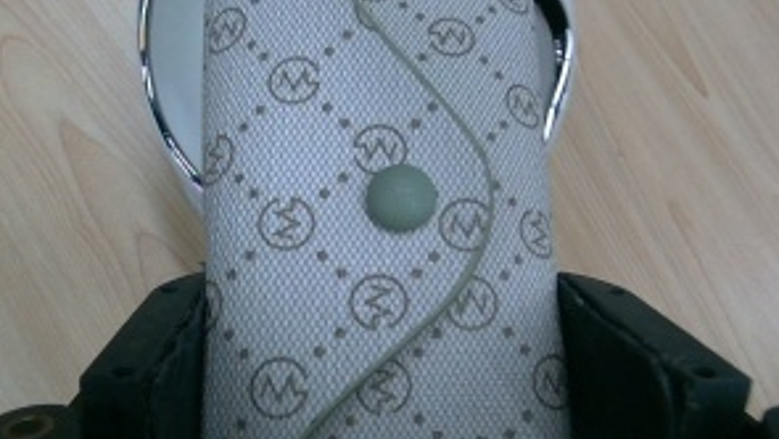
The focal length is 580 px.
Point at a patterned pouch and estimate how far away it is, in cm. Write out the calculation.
Pixel: (378, 223)
Opposite edges: (209, 244), (550, 244)
Apparent size = 550 - 209 = 341 px
Physical size ≈ 5.2 cm
Distance from the camera = focal length · physical size / apparent size = 580 · 5.2 / 341 = 8.8 cm
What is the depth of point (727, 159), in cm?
29.2
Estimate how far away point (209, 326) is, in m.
0.085
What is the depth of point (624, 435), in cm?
7.5
